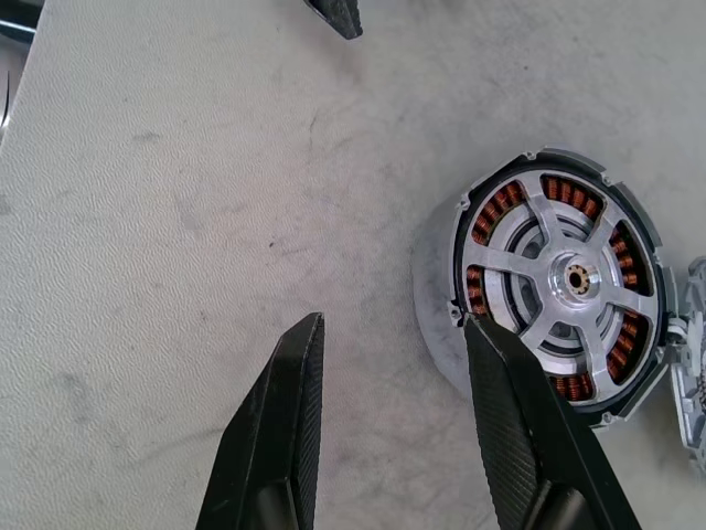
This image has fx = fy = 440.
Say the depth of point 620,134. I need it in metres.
0.211 m
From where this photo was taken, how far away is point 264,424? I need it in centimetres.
6.7 cm
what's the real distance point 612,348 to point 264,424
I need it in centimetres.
13.1 cm
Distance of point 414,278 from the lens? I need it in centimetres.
15.4 cm
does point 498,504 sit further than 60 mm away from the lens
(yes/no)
yes
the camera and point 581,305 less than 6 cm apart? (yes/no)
no
